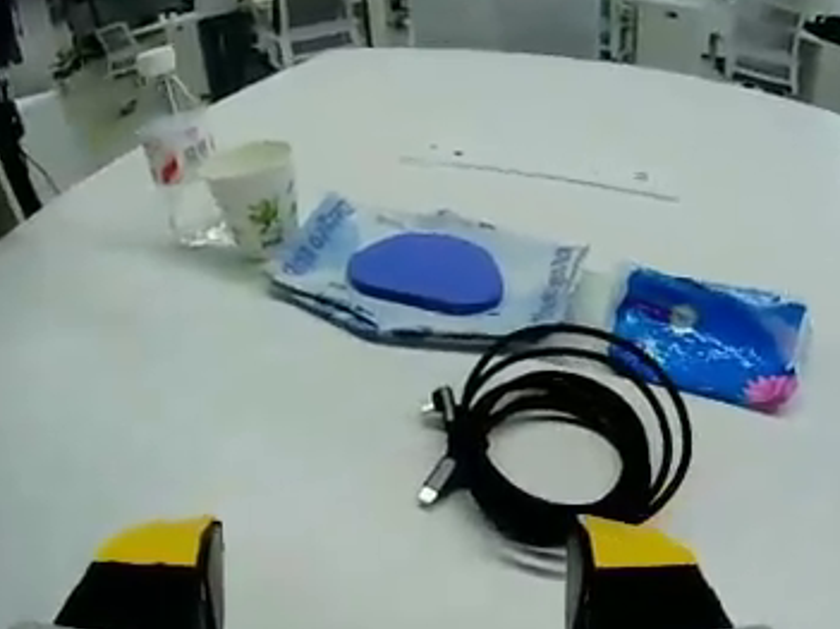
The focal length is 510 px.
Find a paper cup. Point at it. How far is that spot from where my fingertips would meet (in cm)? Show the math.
Where the fingertips would meet: at (421, 506), depth ≈ 12.8 cm
Paper cup: at (250, 192), depth ≈ 35.4 cm
Forward = object depth - fingertip depth = 35.4 - 12.8 = 22.6 cm
Right of the fingertips ≈ -10.6 cm
Down from the fingertips ≈ -13.4 cm
Straight-line distance = √(forward² + right² + down²) = √(22.6² + (-10.6)² + (-13.4)²) = 28.3 cm
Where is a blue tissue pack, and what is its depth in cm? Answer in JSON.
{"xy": [711, 338], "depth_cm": 26.2}
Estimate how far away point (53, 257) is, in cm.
46.1
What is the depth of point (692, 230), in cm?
37.1
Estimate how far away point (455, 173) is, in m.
0.487
